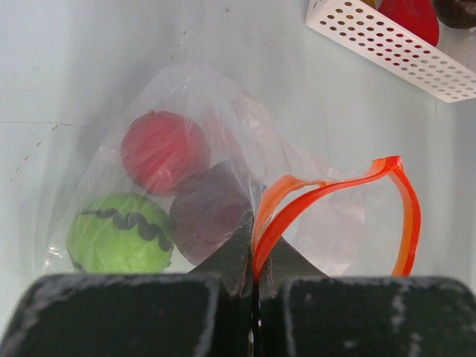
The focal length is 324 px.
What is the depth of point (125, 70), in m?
0.312
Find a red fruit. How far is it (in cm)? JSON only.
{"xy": [164, 152], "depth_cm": 29.8}
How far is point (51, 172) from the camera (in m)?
0.285
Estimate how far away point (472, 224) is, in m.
0.510
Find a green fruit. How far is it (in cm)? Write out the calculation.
Pixel: (120, 234)
Opposite edges: (67, 232), (169, 232)
Apparent size = 169 - 67 = 102 px
Real size ≈ 8.5 cm
Depth = focal length * real size / apparent size = 324 * 8.5 / 102 = 27.0 cm
